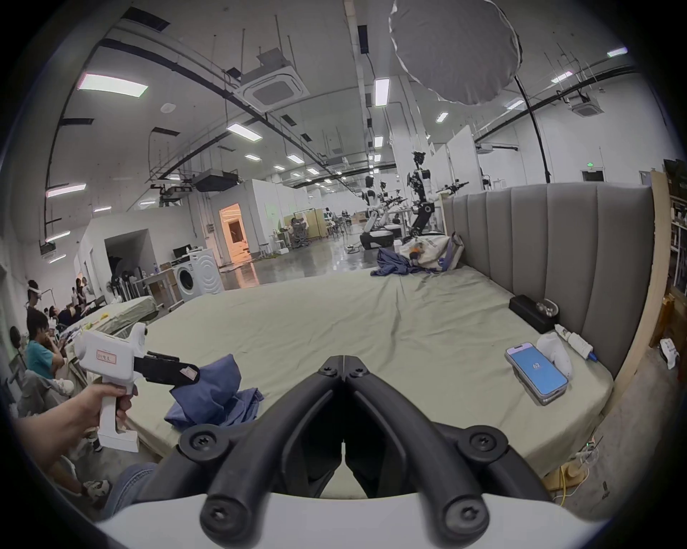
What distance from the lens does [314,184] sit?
23.748ft

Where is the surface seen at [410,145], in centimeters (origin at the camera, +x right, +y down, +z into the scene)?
(203.9, -393.7, 516.7)

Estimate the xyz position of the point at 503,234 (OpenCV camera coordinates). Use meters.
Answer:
(0.550, -0.139, 0.551)

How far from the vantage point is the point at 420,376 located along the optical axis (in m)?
0.365

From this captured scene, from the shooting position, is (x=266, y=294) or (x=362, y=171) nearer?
(x=266, y=294)

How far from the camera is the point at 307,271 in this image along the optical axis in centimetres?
375.2

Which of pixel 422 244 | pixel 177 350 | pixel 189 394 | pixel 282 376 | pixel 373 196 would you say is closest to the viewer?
pixel 189 394

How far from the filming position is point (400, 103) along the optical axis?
4.747 meters

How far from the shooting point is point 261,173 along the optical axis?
7.115 meters

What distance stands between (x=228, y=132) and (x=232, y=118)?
394mm

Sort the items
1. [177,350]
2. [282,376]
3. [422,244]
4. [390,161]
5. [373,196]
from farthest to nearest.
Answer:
[390,161]
[373,196]
[422,244]
[177,350]
[282,376]

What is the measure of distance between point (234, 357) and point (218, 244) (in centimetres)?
821.5

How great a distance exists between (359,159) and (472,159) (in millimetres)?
6037

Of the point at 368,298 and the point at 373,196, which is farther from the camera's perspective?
the point at 373,196

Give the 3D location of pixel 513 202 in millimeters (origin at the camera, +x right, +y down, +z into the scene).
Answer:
(527, -225, 461)

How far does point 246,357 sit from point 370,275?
747mm

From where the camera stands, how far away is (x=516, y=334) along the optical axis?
376 millimetres

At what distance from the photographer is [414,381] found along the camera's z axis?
0.359 metres

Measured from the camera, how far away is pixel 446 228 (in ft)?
3.602

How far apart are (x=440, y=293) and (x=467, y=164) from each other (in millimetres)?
2631

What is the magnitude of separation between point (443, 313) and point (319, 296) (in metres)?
0.549

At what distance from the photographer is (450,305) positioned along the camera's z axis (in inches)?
23.69

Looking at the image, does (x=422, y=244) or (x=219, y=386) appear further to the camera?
(x=422, y=244)
